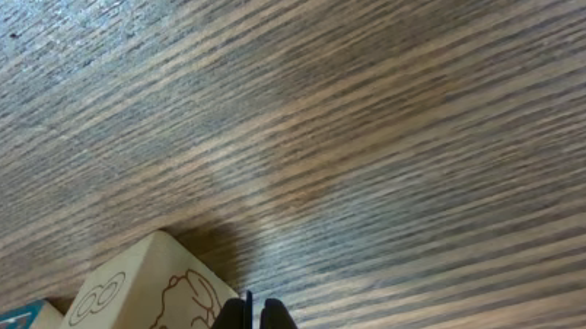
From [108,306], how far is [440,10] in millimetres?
86

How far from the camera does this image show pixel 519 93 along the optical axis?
0.284 feet

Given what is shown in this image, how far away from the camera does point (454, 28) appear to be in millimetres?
81

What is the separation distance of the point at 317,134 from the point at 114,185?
1.89 inches

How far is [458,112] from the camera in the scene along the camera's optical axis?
3.52 inches

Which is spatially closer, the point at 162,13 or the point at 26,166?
the point at 162,13

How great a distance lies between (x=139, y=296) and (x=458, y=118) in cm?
7.3

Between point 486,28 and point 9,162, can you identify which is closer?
point 486,28

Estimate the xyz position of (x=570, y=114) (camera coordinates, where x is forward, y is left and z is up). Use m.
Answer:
(0.088, -0.049, 0.009)

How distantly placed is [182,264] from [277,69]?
0.05 m

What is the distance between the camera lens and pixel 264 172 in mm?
100

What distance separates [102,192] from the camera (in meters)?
0.11

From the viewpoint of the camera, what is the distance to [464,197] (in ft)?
0.33

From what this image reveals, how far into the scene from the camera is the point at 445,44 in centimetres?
8.2

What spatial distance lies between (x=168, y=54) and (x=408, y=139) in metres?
0.05

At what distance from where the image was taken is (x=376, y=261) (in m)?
0.11

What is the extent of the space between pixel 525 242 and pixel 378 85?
4.9cm

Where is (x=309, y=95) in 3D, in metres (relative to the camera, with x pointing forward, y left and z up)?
(0.089, -0.003, 0.013)

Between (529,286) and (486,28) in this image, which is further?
(529,286)

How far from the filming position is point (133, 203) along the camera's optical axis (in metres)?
0.11

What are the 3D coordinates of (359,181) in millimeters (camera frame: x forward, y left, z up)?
(99, -13, -3)
